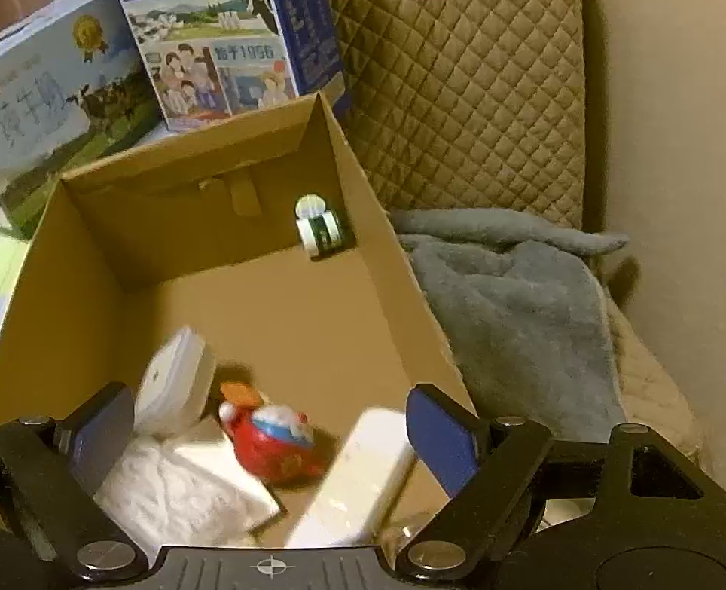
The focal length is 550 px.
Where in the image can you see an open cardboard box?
(31, 308)

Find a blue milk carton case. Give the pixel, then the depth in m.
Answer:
[218, 0], 0.499 m

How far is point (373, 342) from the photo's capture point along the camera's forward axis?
15.44 inches

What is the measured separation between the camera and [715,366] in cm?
70.5

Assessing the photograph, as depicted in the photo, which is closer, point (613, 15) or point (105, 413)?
point (105, 413)

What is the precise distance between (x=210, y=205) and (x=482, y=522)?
1.289ft

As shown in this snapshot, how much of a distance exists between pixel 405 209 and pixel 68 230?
1.654 ft

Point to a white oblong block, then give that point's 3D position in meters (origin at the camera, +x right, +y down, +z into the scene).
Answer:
[355, 481], at (-0.002, 0.103, 0.302)

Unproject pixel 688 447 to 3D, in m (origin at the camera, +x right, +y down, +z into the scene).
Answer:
(0.420, 0.196, 0.615)

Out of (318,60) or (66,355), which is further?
(318,60)

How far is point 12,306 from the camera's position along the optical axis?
0.275 metres

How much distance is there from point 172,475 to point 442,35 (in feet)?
1.948

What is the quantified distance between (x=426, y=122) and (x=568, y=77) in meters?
0.219

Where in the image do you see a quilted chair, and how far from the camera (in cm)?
(461, 59), 67.8 cm

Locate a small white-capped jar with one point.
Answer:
[320, 227]

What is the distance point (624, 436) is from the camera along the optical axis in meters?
0.087

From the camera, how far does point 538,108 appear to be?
73.2cm

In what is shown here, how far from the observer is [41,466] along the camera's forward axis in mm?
73

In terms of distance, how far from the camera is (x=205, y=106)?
2.028 ft

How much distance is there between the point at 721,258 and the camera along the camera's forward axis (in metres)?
0.644

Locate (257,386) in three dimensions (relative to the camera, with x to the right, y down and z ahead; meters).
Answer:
(-0.071, 0.063, 0.379)

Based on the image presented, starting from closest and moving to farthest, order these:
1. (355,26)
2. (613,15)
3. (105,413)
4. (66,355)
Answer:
1. (105,413)
2. (66,355)
3. (355,26)
4. (613,15)

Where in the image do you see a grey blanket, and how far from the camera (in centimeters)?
(520, 308), 68.5 centimeters
